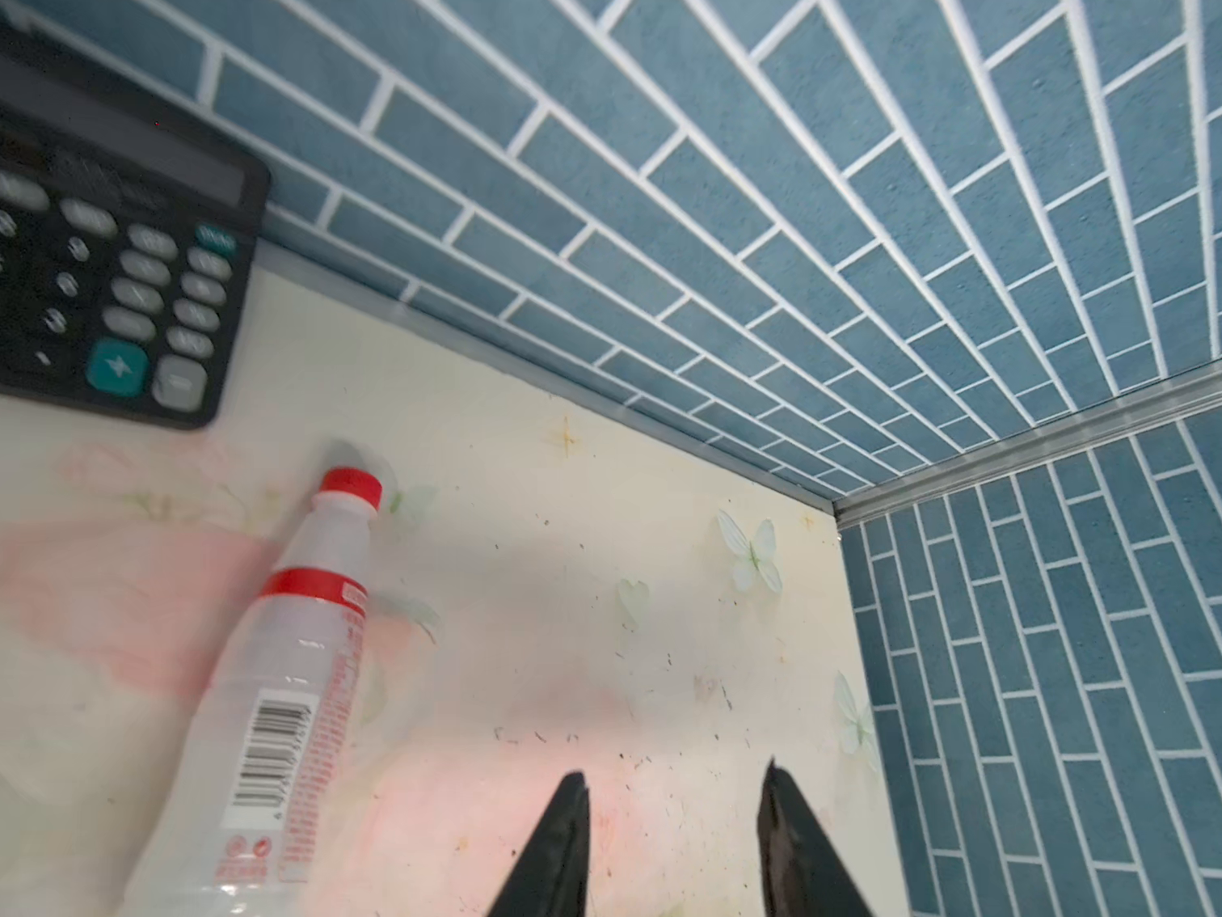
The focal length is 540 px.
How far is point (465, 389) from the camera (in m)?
0.396
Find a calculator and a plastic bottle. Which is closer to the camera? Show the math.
Calculator: pixel (91, 201), depth ≈ 25.4 cm
Plastic bottle: pixel (232, 845), depth ≈ 19.6 cm
Comparison: 19.6 < 25.4
Answer: plastic bottle
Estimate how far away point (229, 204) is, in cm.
29.1
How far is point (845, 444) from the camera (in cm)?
66.0
